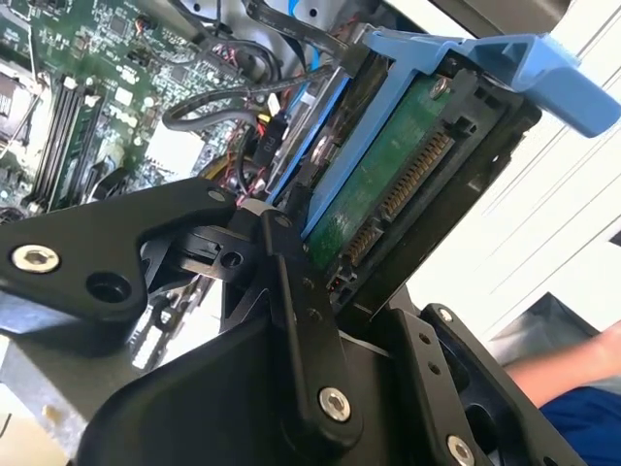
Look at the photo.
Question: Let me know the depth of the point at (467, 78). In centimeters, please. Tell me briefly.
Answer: From where the picture was taken, the point at (467, 78) is about 8.8 centimeters away.

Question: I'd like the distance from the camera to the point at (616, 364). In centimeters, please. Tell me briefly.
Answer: Looking through the camera, the point at (616, 364) is about 60.4 centimeters away.

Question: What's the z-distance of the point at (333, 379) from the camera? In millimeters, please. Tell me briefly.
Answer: The point at (333, 379) has a depth from the camera of 70 millimeters.

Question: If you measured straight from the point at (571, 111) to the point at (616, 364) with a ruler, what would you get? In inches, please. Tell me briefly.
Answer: Measured point to point, the point at (571, 111) and the point at (616, 364) are 28.6 inches apart.

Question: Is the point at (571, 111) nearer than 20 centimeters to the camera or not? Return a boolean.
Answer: true

